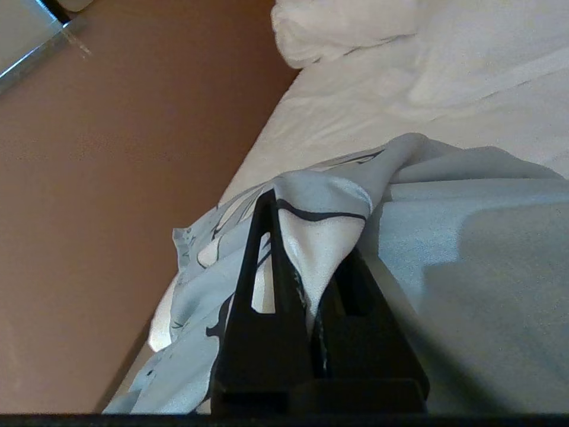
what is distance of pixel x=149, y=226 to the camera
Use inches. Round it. I'd say 64 in.
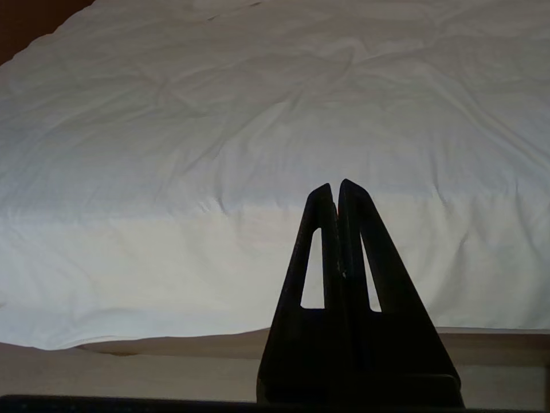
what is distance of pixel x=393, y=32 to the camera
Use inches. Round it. I'd say 23 in.
